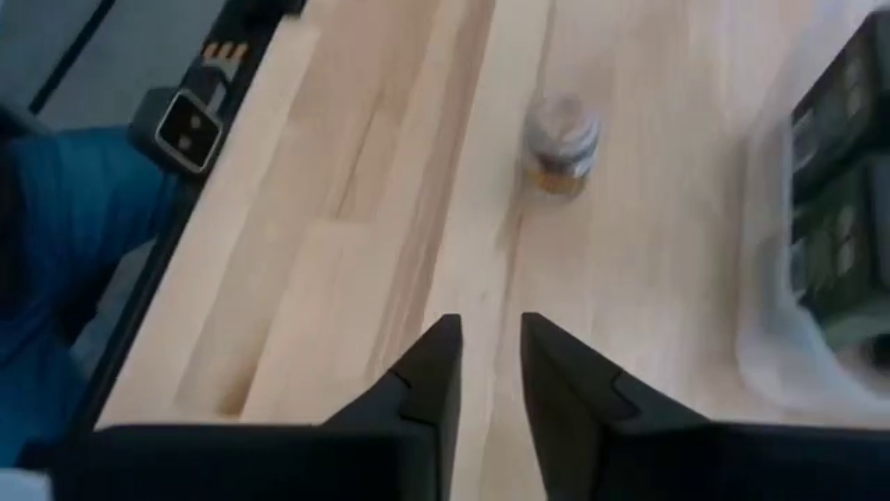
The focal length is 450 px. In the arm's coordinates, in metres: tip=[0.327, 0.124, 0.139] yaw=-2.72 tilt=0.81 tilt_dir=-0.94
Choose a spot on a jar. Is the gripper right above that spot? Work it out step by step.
Jar: pixel (562, 139)
Spot straight below the gripper: (522, 398)
Offset right in the image ≈ 0.032 m
Offset up in the image ≈ 0.125 m
Image right, in the arm's axes = (cos(yaw), sin(yaw)) = (cos(-2.72), sin(-2.72)) = (-0.912, -0.409)
Image up, in the arm's axes = (-sin(yaw), cos(yaw)) = (0.409, -0.912)
Move = offset right * image right + offset up * image up = 0.032 * (-0.912, -0.409) + 0.125 * (0.409, -0.912) = (0.022, -0.127) m
New position = tip + move = (0.327, 0.124) + (0.022, -0.127) = (0.349, -0.003) m
Distance to move = sqrt(0.022^2 + (-0.127)^2) = 0.129 m
Lined up (within 0.02 m)? 0.129 >= 0.02, so no
